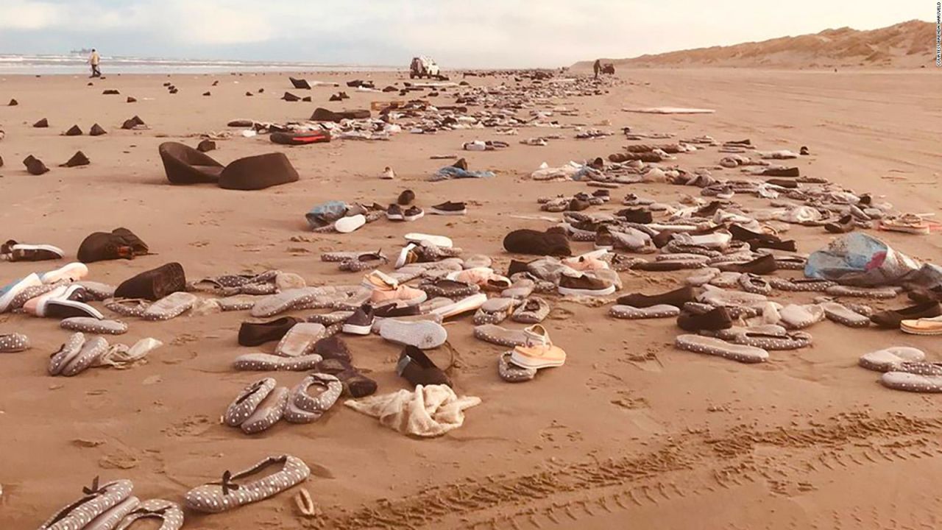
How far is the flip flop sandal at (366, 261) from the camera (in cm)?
509.4
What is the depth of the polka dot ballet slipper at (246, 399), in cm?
289.5
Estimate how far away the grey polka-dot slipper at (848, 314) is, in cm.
409.8
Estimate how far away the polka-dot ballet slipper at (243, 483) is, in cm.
235.7
